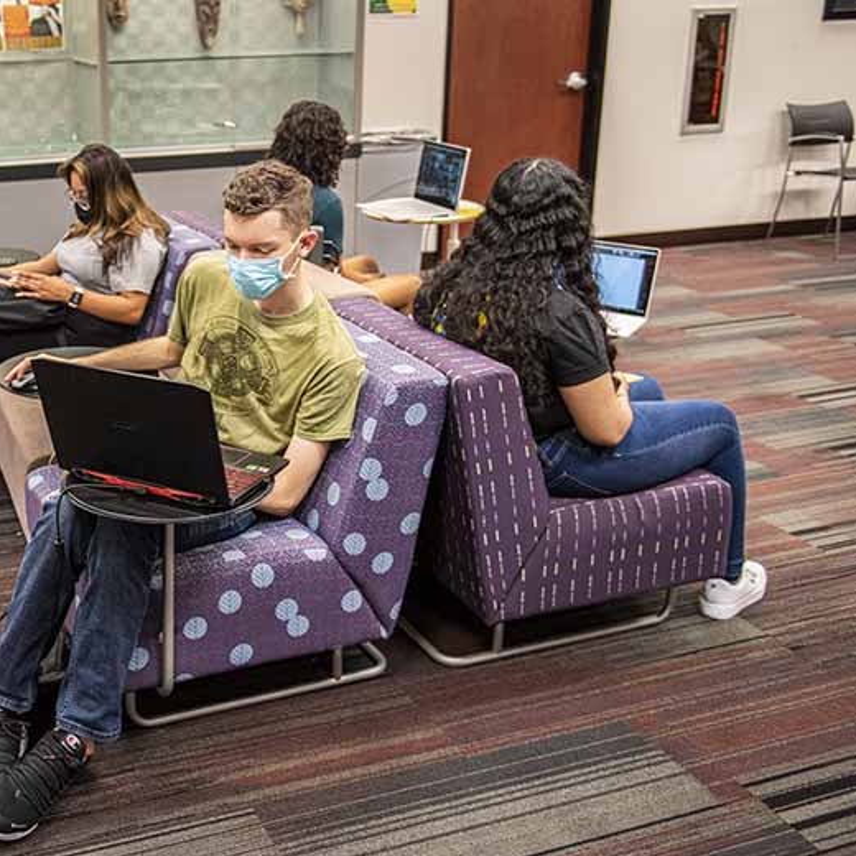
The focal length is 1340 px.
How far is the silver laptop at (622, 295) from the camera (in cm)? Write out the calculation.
Edges: (625, 243), (625, 338)
Physical size ~ 29.1 cm
Size in pixels = 338 - 243 = 95 px
Depth = focal length * physical size / size in pixels = 1340 * 29.1 / 95 = 410.5 cm
